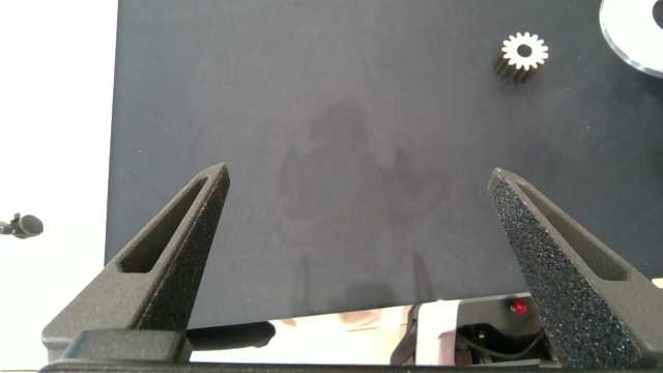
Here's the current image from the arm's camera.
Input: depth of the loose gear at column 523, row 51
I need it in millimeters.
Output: Close to 338 mm.
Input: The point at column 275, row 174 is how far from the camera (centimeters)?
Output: Looks like 35 cm.
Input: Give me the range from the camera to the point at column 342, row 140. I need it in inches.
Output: 14 in or so.
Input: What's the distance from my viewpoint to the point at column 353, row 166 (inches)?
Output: About 14 in from the camera.
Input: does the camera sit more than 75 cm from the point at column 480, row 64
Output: no
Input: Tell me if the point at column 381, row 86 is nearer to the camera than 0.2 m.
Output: no
